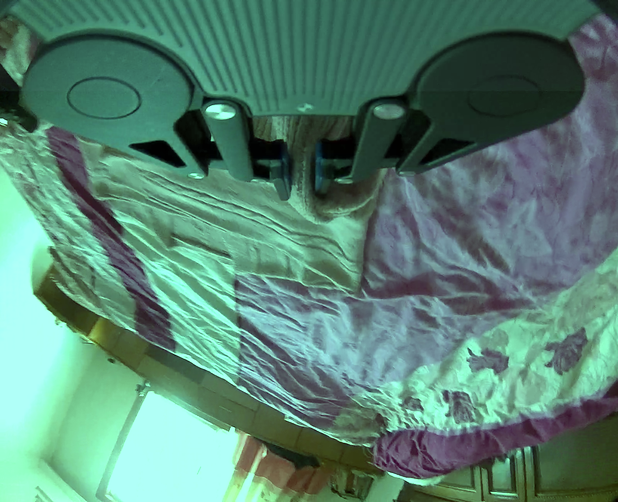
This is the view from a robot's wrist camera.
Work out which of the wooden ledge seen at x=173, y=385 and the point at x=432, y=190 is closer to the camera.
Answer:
point at x=432, y=190
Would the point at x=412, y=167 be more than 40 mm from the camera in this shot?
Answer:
yes
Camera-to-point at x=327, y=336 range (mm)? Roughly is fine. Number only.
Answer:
590
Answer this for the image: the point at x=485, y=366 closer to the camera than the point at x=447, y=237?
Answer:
no
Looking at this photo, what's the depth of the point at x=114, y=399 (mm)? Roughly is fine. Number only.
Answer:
2308
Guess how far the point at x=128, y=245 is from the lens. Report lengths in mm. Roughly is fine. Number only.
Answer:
615
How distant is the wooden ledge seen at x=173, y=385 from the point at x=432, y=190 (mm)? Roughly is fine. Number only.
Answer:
2559
